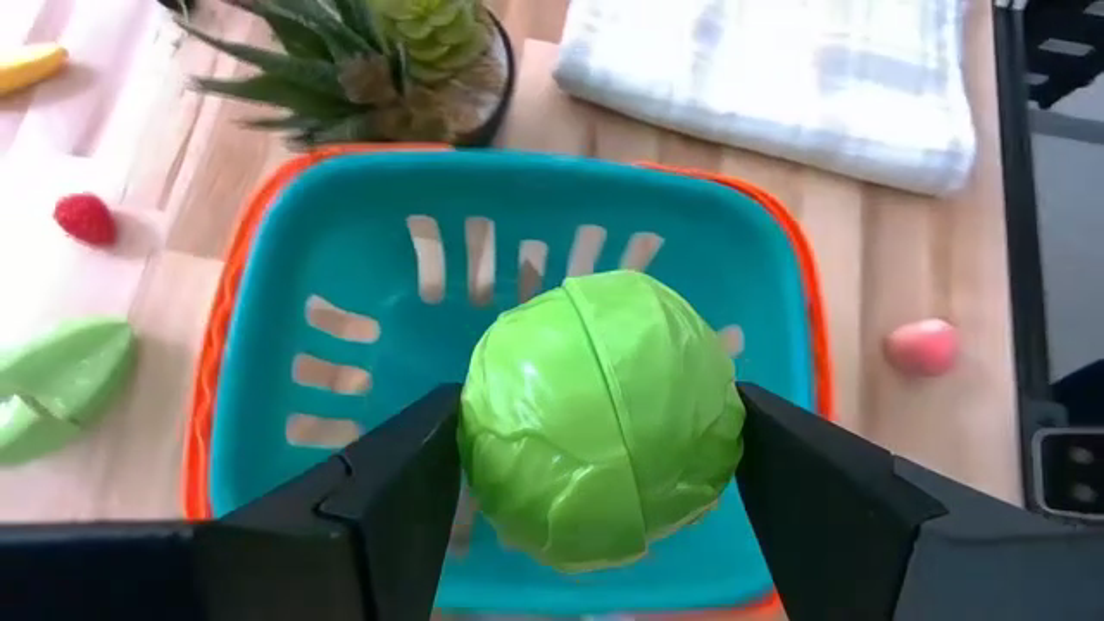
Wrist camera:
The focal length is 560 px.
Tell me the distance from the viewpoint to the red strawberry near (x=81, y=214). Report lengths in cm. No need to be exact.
28
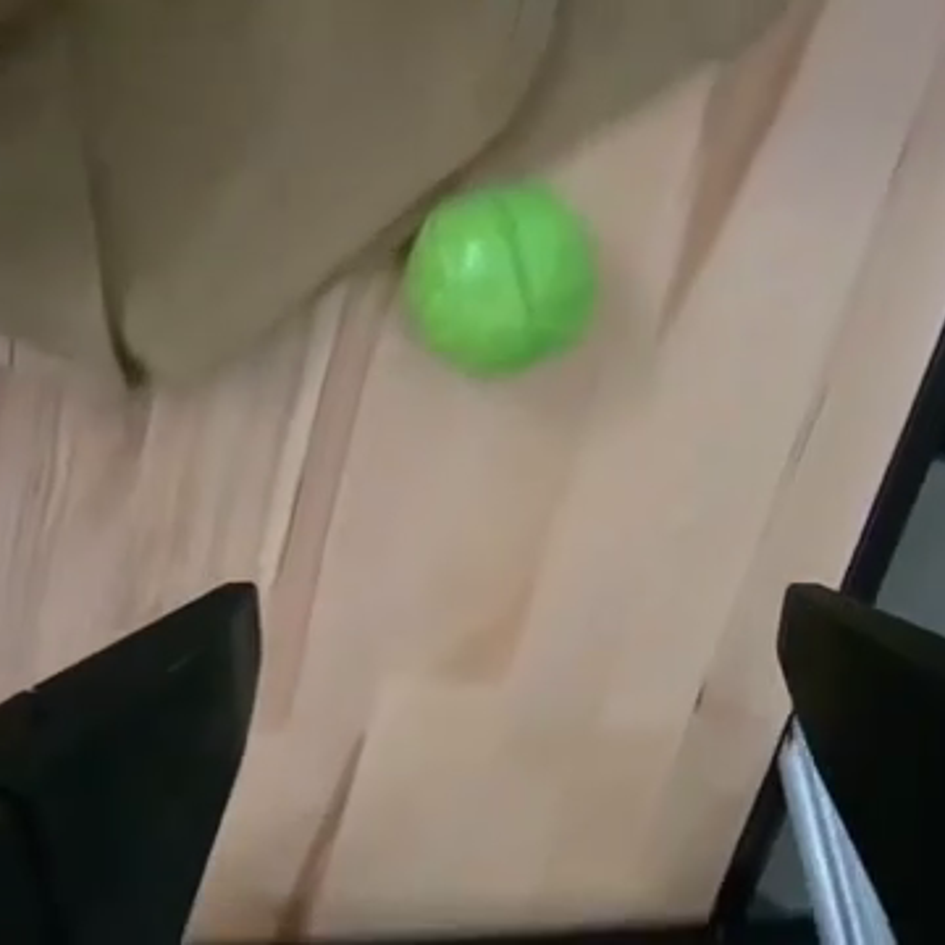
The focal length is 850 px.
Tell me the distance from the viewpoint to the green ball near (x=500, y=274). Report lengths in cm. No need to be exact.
22
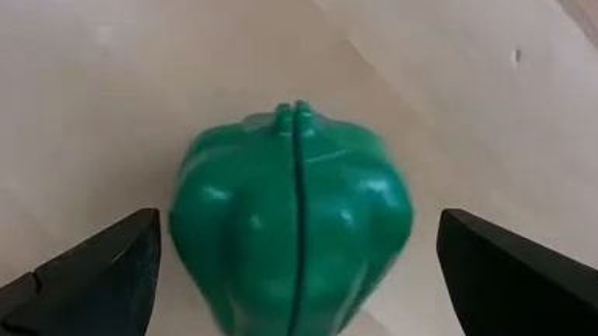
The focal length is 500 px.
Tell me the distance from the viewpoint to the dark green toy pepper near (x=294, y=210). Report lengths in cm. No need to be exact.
9
